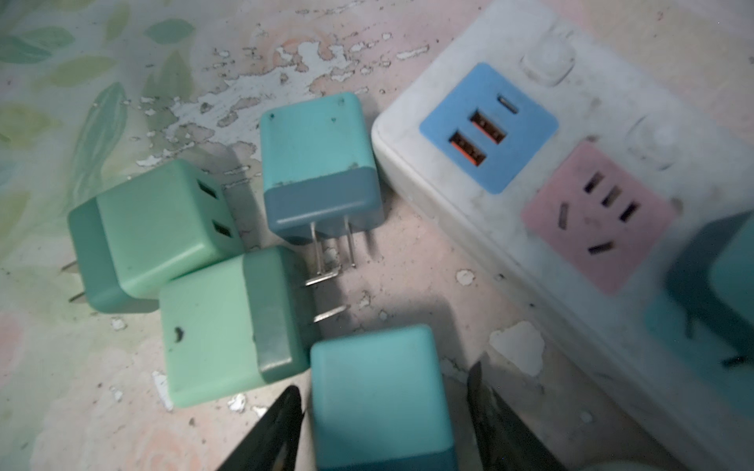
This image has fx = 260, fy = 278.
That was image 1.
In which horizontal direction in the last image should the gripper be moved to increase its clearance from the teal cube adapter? Right
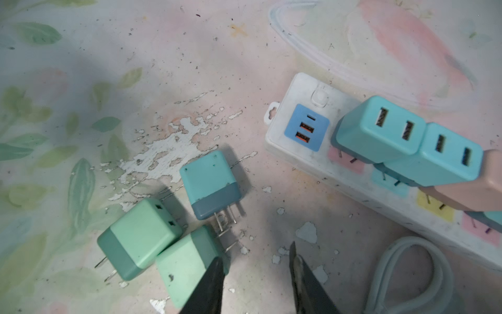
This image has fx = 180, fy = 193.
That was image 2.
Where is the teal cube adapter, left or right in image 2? Right
